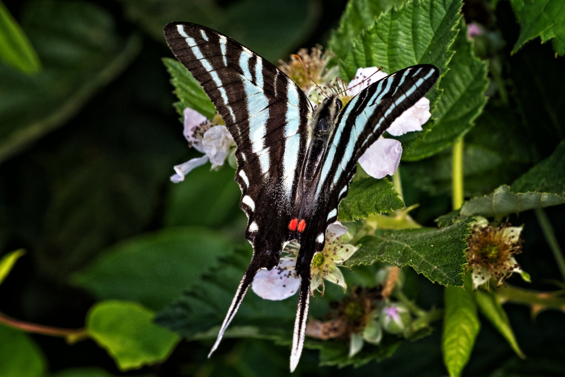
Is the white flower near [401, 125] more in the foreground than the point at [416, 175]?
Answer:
yes
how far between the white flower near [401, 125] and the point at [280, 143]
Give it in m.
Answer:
0.027 meters
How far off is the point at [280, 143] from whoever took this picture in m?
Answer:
0.178 meters
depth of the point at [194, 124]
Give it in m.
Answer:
0.183 meters
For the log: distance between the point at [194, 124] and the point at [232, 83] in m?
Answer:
0.019 meters
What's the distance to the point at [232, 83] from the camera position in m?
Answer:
0.169 meters
